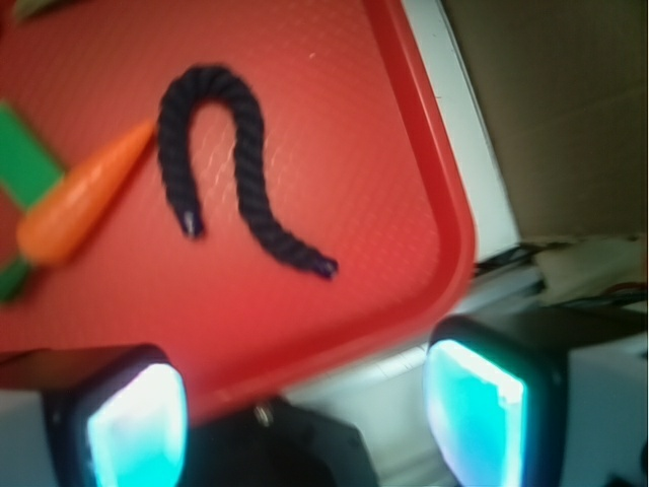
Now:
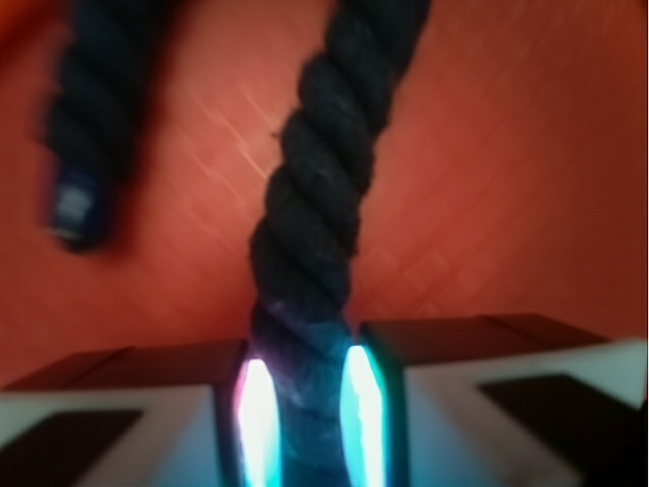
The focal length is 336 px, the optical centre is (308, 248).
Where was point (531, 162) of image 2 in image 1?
[330, 144]
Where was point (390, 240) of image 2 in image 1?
[288, 196]
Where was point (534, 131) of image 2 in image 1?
[326, 131]
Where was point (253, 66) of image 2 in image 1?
[212, 155]
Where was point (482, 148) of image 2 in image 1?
[308, 148]
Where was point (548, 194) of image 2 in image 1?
[341, 153]
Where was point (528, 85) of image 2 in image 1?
[317, 114]
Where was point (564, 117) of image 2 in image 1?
[337, 119]
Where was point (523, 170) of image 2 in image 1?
[328, 149]
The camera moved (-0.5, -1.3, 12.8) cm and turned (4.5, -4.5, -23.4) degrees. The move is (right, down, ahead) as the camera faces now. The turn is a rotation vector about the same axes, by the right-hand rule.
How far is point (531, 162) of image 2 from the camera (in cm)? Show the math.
Same point in image 1: (330, 144)
Lens distortion: too large to triangulate
Depth by eye ≈ 8.1 cm
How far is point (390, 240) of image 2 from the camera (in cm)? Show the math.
Same point in image 1: (288, 196)
Lens distortion: small
With the camera's turn undone = (288, 196) rotated by (-4.5, 4.5, 23.4) degrees = (331, 224)
Shift in x = 331 − 390 = -59 px
Pixels from centre = 331 − 308 = 23 px
Depth = (focal length × move right − pixels from centre × move ahead) ÷ shift = (336 × (-0.5) − 23 × 12.8) ÷ (-59) = (-168 − 294.4) ÷ (-59) = -462.4 ÷ (-59) = 7.8 cm
